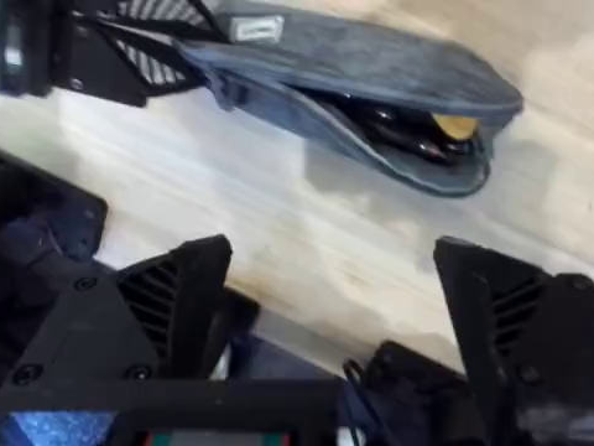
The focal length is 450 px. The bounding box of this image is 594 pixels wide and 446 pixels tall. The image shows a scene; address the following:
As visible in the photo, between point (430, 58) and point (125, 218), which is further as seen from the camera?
point (125, 218)

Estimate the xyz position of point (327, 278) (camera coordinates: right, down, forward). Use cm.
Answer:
(2.9, 5.2, 42.9)

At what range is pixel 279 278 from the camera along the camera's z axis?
0.441 metres

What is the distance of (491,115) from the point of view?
26.9 centimetres

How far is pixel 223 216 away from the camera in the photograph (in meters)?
0.426

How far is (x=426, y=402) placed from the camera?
1.441ft

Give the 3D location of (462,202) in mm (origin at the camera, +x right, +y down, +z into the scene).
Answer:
(138, -17, 368)

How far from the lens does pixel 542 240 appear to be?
1.197 ft

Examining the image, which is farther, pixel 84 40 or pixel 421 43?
pixel 421 43

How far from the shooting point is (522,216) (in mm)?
360

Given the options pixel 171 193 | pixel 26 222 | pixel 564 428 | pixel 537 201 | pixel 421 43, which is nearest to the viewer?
pixel 564 428

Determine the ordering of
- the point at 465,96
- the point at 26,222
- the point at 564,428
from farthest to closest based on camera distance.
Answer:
1. the point at 26,222
2. the point at 465,96
3. the point at 564,428

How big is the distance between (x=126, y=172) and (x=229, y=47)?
19.9cm

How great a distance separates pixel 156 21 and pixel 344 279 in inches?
10.31

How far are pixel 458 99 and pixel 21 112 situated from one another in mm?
387

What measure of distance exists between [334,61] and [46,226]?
1.128 feet

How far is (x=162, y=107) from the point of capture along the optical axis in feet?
1.298

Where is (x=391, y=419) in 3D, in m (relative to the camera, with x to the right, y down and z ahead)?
(0.092, 0.190, 0.436)

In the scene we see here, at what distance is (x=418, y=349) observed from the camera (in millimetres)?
438

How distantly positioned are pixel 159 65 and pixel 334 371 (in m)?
0.337

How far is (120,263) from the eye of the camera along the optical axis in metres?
0.478

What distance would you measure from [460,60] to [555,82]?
0.082m

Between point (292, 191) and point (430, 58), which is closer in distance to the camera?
point (430, 58)
